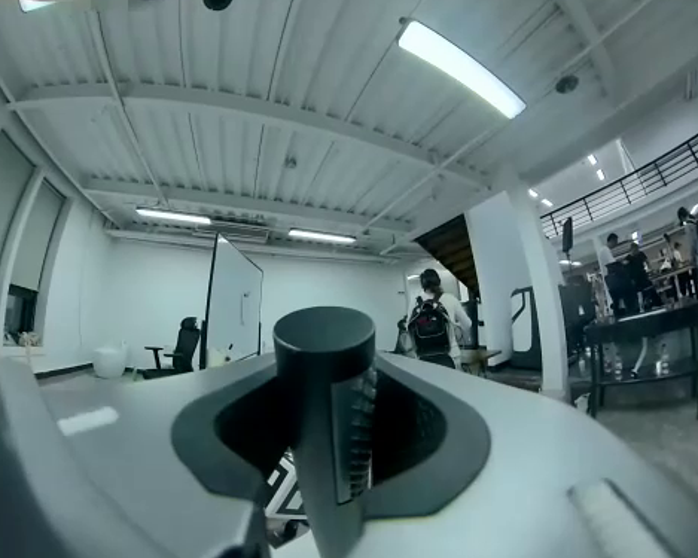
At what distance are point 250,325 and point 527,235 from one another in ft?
10.138

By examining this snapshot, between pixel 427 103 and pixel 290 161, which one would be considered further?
pixel 290 161

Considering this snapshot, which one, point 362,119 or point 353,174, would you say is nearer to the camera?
point 362,119

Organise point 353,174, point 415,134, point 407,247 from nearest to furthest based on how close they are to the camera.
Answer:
1. point 415,134
2. point 353,174
3. point 407,247

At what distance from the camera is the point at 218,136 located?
1.785 meters

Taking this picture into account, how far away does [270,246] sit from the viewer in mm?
4215

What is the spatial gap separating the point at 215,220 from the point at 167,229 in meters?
1.404

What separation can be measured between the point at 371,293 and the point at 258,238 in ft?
9.186

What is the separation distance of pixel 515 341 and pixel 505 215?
187.3 cm

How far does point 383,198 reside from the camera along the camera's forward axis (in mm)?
3195

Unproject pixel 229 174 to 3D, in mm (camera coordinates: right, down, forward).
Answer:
(-1506, -1286, 2415)

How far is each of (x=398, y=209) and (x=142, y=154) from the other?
11.805 feet

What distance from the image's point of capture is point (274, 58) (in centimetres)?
109.8

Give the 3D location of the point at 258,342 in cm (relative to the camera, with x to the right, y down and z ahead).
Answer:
(-95.3, 69.9, 228.0)

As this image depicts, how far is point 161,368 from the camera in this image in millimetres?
2311

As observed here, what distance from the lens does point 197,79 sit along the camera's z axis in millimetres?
1123

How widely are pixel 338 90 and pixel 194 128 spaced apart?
1.483m

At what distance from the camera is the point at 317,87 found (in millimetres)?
1381

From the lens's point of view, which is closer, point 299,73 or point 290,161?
point 299,73

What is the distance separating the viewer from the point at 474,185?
8.293ft

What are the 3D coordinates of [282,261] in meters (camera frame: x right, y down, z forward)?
(-1.394, -0.356, 4.546)

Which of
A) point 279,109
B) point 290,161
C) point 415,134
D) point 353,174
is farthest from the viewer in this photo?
point 353,174

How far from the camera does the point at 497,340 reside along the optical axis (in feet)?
9.148
